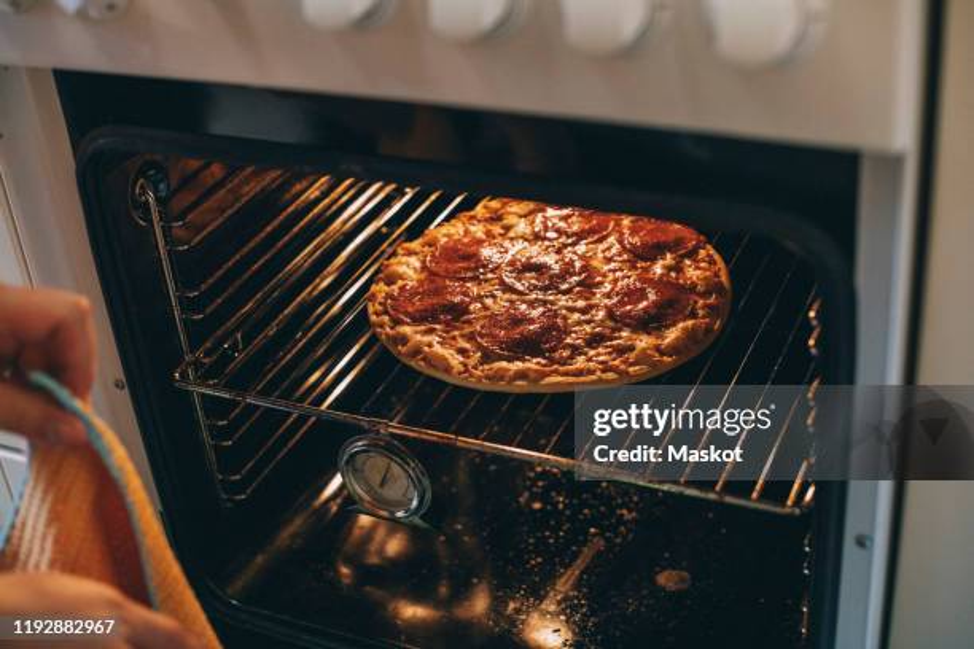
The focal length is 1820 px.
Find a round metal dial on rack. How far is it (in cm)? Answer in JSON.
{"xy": [384, 478], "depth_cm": 118.2}
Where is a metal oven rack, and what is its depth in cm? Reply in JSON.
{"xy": [330, 360], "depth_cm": 125.8}
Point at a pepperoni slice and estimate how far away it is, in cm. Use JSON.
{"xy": [522, 331], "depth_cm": 121.8}
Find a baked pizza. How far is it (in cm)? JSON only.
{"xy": [549, 298], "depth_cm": 124.9}
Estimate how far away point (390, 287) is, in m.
1.264
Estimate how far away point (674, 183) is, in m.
0.927
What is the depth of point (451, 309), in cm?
125.4
